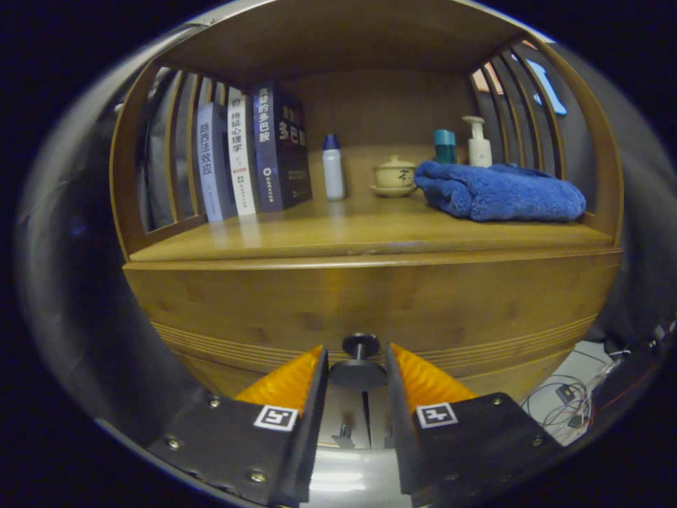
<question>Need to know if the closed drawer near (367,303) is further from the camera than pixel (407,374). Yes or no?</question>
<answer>yes</answer>
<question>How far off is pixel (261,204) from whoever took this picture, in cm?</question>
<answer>37.0 centimetres</answer>
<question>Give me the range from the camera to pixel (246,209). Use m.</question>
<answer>0.362 metres</answer>
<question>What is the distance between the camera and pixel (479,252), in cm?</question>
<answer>13.2 centimetres</answer>
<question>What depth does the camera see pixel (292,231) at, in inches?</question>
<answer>7.9 inches</answer>
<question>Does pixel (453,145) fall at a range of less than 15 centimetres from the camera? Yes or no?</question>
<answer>no</answer>
